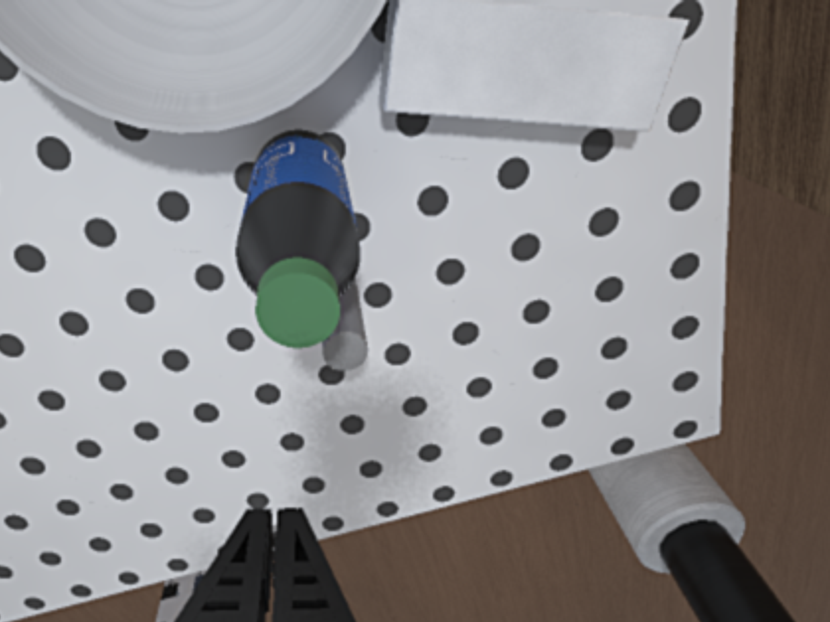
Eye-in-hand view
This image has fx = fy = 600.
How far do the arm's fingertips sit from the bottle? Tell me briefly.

5.2 in away.

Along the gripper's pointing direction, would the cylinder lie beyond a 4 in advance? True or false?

true

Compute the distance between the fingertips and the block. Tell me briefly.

Distance is 10.7 in.

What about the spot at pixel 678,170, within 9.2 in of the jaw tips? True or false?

false

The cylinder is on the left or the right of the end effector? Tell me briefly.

Easy: right.

